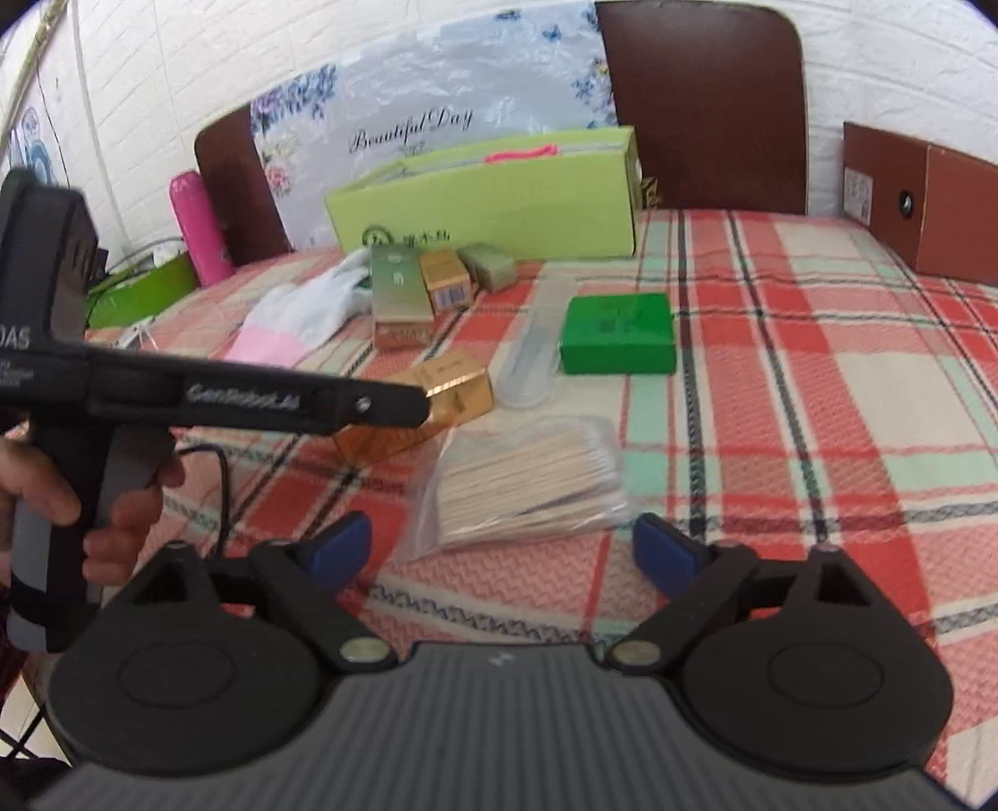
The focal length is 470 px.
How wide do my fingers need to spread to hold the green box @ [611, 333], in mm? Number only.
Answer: 59
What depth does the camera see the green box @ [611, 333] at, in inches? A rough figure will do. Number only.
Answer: 9
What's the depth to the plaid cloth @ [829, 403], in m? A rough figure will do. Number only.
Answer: 0.19
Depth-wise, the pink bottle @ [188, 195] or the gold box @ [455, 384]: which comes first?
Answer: gold box
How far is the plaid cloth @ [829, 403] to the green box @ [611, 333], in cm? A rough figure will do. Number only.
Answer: 12
